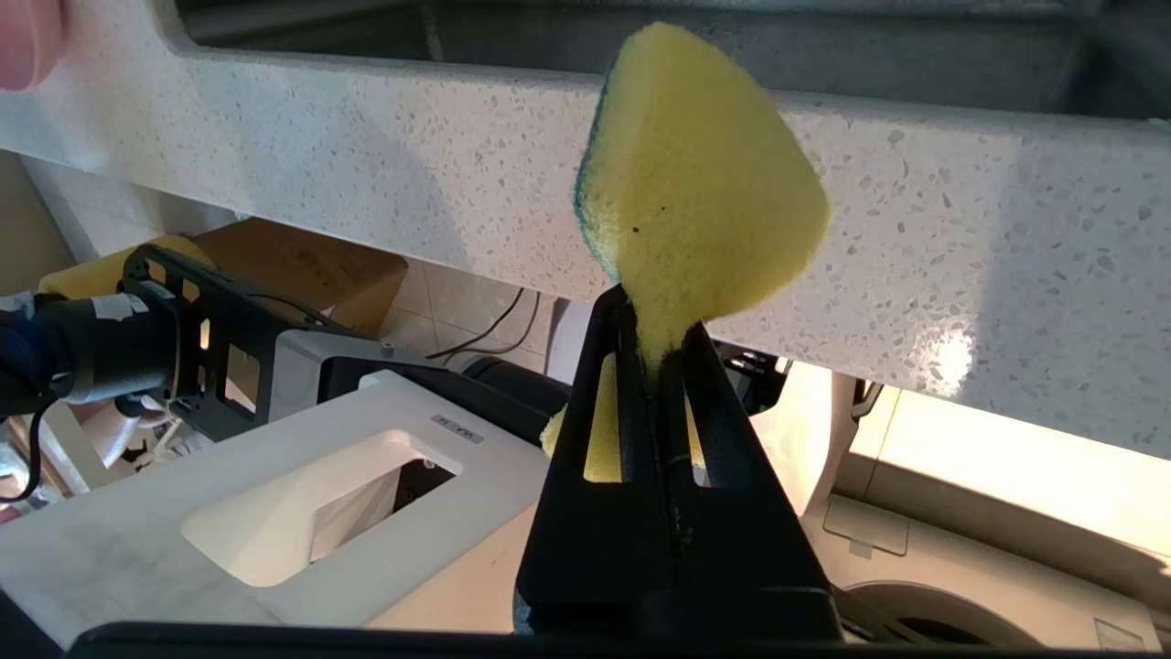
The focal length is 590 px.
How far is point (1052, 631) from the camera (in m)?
0.976
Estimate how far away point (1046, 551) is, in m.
1.097
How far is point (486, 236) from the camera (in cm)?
29.6
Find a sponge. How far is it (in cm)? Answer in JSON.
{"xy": [699, 173], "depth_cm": 12.7}
